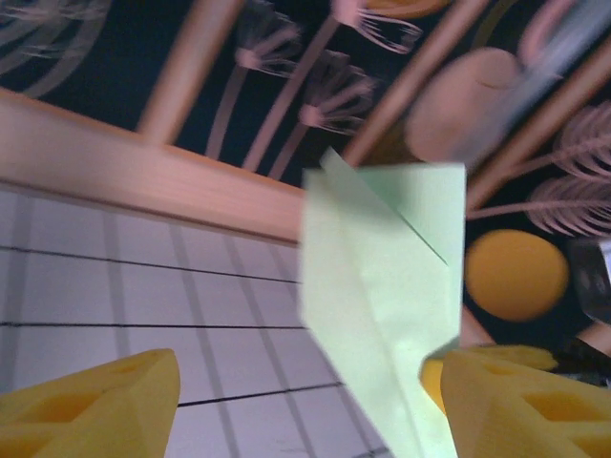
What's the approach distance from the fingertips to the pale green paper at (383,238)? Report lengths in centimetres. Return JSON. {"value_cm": 12.2}
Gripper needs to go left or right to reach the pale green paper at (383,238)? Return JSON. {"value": "right"}
